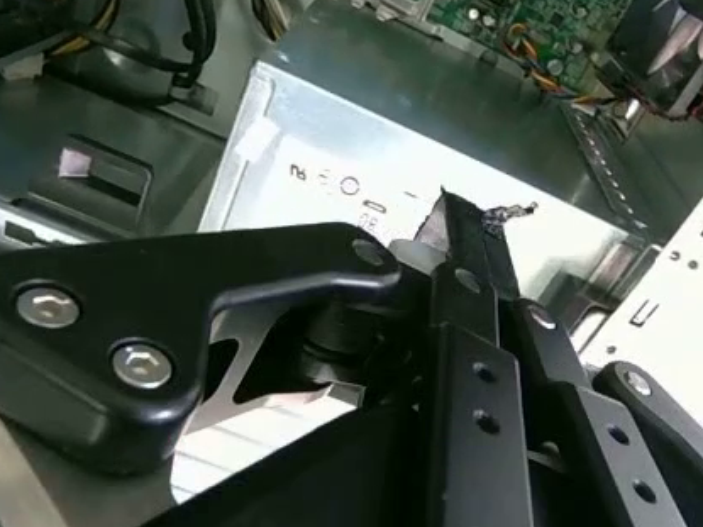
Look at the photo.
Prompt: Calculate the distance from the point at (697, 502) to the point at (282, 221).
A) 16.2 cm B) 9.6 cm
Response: A)

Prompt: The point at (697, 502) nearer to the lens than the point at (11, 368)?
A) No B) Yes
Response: A)

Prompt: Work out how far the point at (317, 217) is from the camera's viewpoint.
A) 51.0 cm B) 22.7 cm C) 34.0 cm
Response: B)

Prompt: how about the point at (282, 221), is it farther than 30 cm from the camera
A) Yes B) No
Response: B)

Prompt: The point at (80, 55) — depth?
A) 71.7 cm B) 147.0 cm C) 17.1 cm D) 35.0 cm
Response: D)

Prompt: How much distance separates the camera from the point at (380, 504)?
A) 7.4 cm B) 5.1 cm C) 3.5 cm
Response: A)

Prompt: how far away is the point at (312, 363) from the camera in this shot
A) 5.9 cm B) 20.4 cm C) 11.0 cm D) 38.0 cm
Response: C)

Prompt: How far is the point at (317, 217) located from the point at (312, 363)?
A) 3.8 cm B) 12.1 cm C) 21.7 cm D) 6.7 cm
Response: B)

